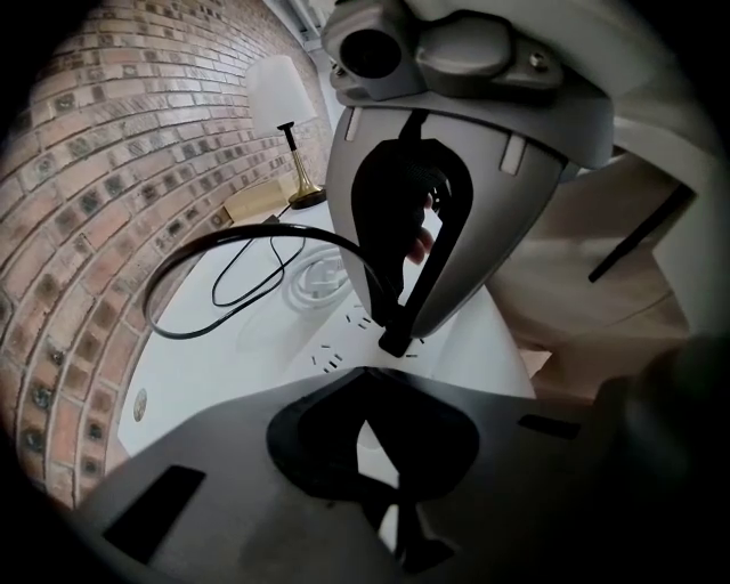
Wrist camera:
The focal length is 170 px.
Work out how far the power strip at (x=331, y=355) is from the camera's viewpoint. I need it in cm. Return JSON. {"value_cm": 12.1}
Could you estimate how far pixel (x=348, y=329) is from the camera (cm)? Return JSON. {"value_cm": 13.4}
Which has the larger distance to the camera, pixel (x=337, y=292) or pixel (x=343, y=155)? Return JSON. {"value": "pixel (x=337, y=292)"}
